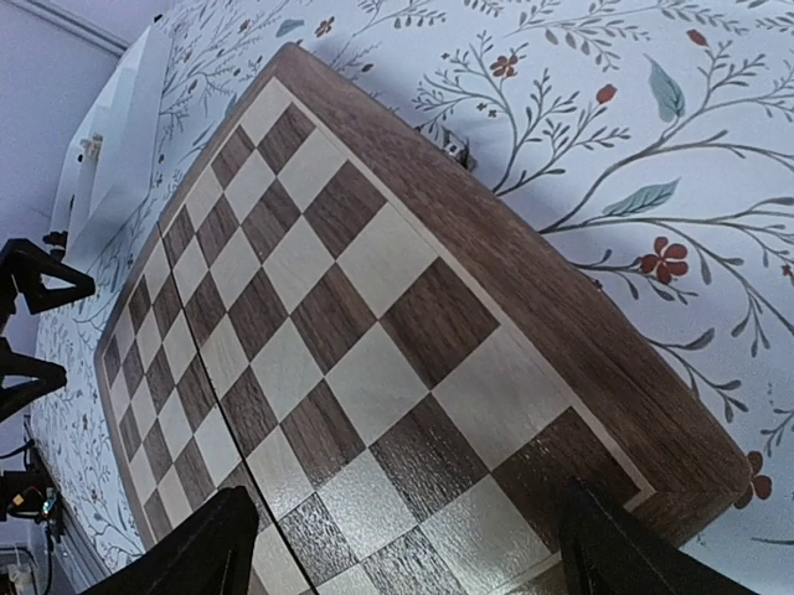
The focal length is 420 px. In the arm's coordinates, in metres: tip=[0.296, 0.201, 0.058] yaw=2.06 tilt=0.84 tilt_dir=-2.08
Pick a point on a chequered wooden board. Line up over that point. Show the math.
Chequered wooden board: at (304, 352)
Where the gripper would land: (452, 489)
Error right in the image ≈ -0.058 m
Error up in the image ≈ 0.046 m
Image right, in the arm's axes = (cos(yaw), sin(yaw)) = (cos(2.06), sin(2.06)) = (-0.470, 0.883)
Image up, in the arm's axes = (-sin(yaw), cos(yaw)) = (-0.883, -0.470)
Move = error right × image right + error up × image up = -0.058 × (-0.470, 0.883) + 0.046 × (-0.883, -0.470) = (-0.013, -0.073) m
Goal = tip + move = (0.296, 0.201) + (-0.013, -0.073) = (0.283, 0.128) m
Length of the move = √((-0.013)² + (-0.073)²) = 0.074 m
Lined up to begin with (within 0.02 m)? 0.074 ≥ 0.02, so no
